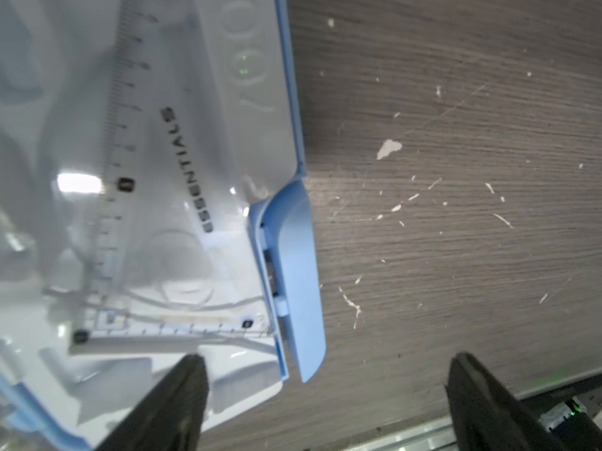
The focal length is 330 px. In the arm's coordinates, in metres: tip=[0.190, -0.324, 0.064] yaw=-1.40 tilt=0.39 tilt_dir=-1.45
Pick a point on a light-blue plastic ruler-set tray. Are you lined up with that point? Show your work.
Light-blue plastic ruler-set tray: at (71, 205)
Where the gripper would land: (286, 301)
Offset right in the picture: about -0.053 m
Offset up in the picture: about 0.047 m
Picture right, in the arm's axes = (cos(yaw), sin(yaw)) = (cos(-1.40), sin(-1.40)) = (0.170, -0.985)
Picture up, in the arm's axes = (-sin(yaw), cos(yaw)) = (0.985, 0.170)
Move = offset right * picture right + offset up * picture up = -0.053 * (0.170, -0.985) + 0.047 * (0.985, 0.170) = (0.037, 0.060) m
New position = tip + move = (0.190, -0.324) + (0.037, 0.060) = (0.227, -0.264) m
Distance to move = sqrt(0.037^2 + 0.060^2) = 0.070 m
Lined up (within 0.02 m)? 0.070 >= 0.02, so no
